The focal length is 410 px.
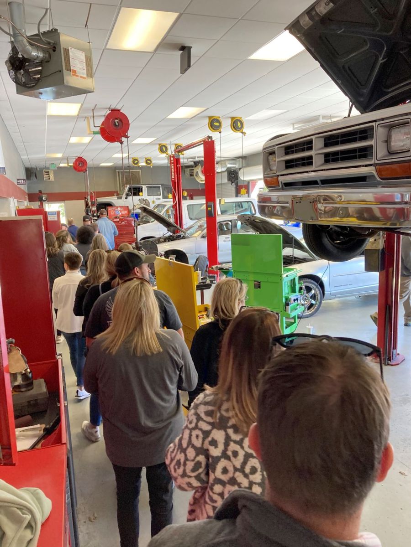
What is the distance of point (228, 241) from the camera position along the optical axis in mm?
10656

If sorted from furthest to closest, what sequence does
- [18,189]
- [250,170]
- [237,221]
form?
[250,170] → [18,189] → [237,221]

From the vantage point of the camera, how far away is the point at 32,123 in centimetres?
1057

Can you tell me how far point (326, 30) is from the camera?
311 centimetres

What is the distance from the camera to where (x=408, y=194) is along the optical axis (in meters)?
2.13

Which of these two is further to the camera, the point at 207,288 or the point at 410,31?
the point at 207,288

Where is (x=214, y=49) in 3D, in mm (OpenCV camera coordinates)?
(134, -3385, 6145)

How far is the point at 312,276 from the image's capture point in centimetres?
661

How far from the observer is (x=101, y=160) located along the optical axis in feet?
66.5

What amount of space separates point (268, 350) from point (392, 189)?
1.31m

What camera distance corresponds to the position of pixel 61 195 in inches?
902

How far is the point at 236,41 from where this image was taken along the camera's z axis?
5852 mm

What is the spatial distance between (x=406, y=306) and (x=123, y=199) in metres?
12.5

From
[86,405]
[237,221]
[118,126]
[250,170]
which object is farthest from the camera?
[250,170]

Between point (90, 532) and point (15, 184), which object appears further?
point (15, 184)

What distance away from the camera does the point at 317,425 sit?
2.15 feet

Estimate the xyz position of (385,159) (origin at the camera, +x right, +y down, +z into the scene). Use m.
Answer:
(1.01, -0.64, 2.29)

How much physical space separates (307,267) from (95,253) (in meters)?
3.92

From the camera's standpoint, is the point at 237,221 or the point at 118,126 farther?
the point at 237,221

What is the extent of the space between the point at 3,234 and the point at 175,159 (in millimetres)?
8977

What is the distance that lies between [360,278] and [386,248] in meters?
2.44

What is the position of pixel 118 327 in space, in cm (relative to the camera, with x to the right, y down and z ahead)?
(-46, 29, 215)

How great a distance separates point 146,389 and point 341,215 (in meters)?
1.55
